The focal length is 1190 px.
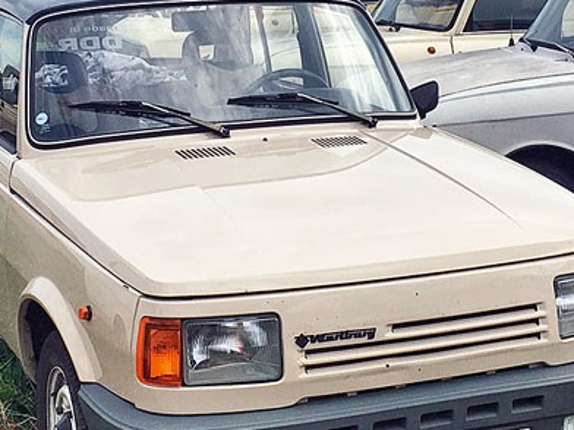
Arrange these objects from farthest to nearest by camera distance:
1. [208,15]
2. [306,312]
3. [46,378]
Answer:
[208,15]
[46,378]
[306,312]

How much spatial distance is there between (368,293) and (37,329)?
51.4 inches

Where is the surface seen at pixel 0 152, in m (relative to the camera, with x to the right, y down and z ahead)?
(-1.02, -0.22, 4.22)

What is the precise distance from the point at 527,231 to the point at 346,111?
1.23 meters

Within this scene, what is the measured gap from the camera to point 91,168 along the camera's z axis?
3.87 m

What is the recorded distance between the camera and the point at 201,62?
431cm

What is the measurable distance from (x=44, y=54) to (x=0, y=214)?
591 mm

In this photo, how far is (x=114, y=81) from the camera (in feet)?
13.7

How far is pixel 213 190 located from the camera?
3.62 metres

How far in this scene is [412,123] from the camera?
453 cm

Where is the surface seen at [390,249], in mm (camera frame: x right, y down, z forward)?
(277, 92, 3193)

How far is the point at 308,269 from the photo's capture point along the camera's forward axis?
3078 millimetres

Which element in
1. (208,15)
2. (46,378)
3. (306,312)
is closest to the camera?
(306,312)

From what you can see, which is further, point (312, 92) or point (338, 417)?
point (312, 92)

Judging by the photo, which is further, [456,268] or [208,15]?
[208,15]

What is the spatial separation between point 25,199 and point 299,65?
127cm

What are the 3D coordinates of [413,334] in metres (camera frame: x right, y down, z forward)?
(0.33, 0.31, 3.14)

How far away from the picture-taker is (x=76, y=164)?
12.9 ft

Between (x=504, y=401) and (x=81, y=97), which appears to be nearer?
(x=504, y=401)

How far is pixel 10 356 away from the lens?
4.89 m

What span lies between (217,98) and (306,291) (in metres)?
1.41

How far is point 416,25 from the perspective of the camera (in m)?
9.37

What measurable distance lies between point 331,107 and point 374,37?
49 centimetres
